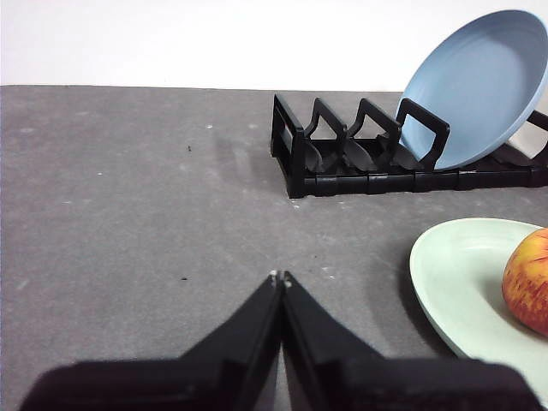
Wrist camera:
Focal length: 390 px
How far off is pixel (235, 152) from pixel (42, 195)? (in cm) Close to 22.1 cm.
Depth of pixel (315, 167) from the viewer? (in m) I'd estimate 0.432 m.
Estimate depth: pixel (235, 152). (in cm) It's about 50.6 cm away.
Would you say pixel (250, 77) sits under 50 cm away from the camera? nope
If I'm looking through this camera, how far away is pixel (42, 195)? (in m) Close to 0.387 m.
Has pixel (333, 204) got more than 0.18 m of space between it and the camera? yep
